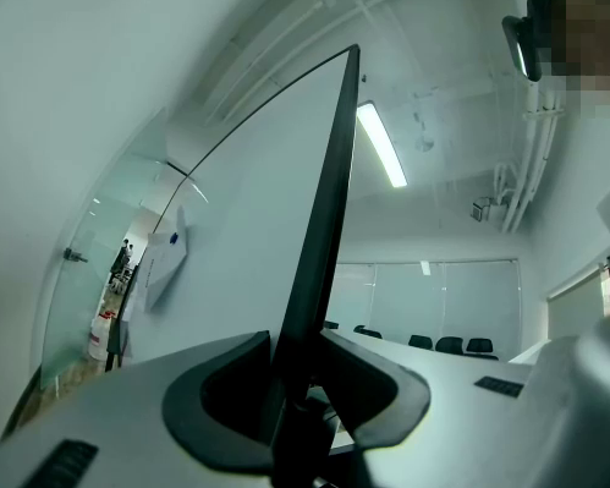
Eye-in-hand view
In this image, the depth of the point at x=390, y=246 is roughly 306.2 centimeters.
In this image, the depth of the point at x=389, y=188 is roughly 294.9 centimeters.
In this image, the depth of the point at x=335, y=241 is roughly 10.1 centimeters.
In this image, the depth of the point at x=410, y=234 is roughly 294.6 centimeters.
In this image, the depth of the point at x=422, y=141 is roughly 144.6 centimeters.
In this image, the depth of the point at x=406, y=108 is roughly 160.7 centimeters.
